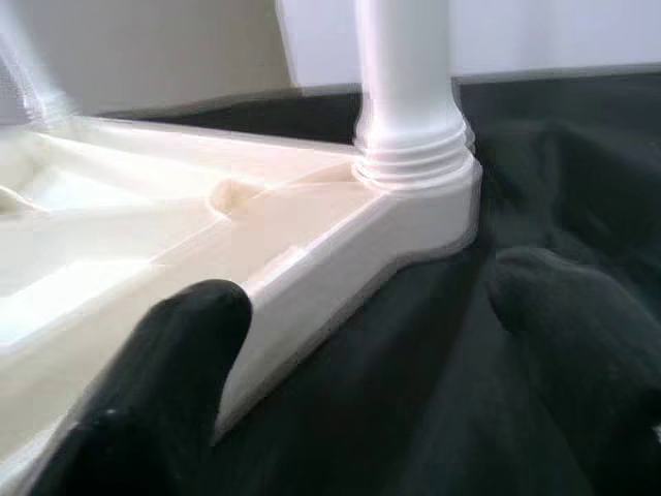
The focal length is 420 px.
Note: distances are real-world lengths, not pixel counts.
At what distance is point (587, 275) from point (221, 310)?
0.07 meters

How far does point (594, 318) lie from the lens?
0.07 meters

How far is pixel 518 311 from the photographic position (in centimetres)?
8.5

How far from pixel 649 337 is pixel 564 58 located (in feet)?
1.10

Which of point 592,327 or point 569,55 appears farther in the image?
point 569,55

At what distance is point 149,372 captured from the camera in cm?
6.3

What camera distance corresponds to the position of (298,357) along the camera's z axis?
6.01 inches

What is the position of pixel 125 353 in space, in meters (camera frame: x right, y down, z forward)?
(-0.033, 0.018, 0.067)

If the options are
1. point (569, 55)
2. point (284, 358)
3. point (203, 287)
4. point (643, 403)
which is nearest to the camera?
point (643, 403)

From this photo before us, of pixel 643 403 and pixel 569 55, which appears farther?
pixel 569 55

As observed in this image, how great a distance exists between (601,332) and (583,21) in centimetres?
33.8

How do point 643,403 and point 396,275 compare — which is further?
point 396,275

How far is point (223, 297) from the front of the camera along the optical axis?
88mm

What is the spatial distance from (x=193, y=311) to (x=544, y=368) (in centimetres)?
6.5

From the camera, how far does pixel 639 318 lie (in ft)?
0.21

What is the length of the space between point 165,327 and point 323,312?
92mm

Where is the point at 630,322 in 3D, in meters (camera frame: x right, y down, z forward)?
(0.046, 0.012, 0.064)

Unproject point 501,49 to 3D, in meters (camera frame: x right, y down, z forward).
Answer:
(0.140, -0.158, 0.340)

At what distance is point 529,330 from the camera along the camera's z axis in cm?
8.1

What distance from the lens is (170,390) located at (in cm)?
6.5

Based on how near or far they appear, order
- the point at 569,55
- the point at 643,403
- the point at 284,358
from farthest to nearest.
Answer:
the point at 569,55
the point at 284,358
the point at 643,403

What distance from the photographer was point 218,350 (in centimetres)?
8.1
